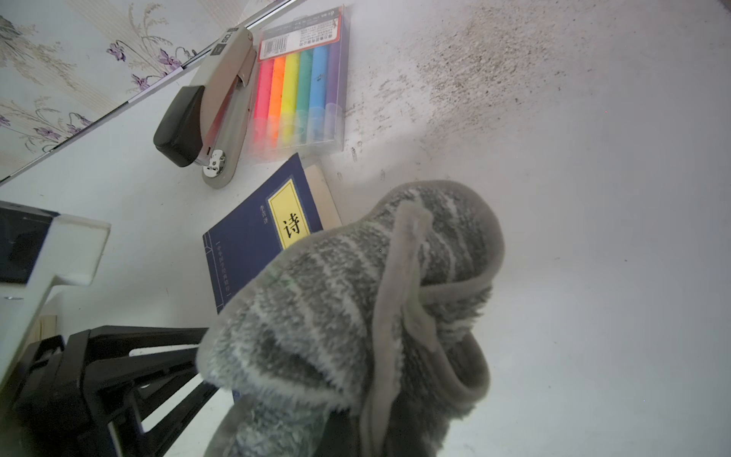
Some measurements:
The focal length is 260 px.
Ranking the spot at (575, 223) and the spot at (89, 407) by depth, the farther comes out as the spot at (575, 223).
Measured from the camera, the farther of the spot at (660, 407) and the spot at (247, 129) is the spot at (247, 129).
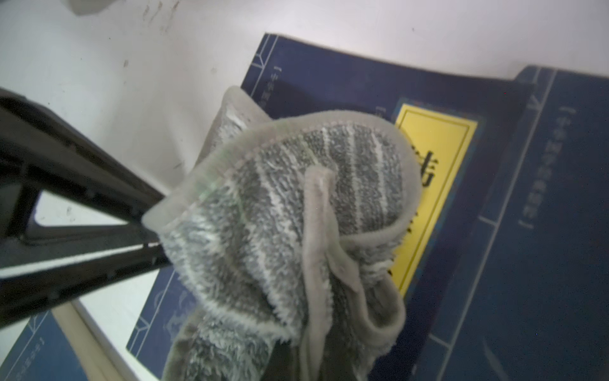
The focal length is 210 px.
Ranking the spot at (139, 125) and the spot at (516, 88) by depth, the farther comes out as the spot at (139, 125).
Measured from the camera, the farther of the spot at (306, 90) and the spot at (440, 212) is the spot at (306, 90).
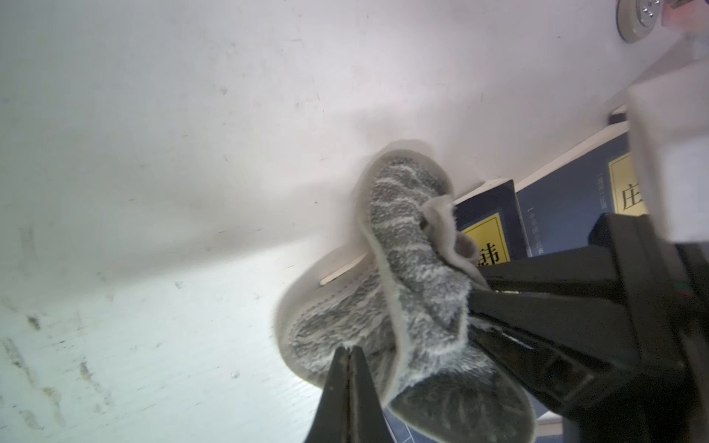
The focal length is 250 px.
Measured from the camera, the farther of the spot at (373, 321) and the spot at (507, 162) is the spot at (507, 162).
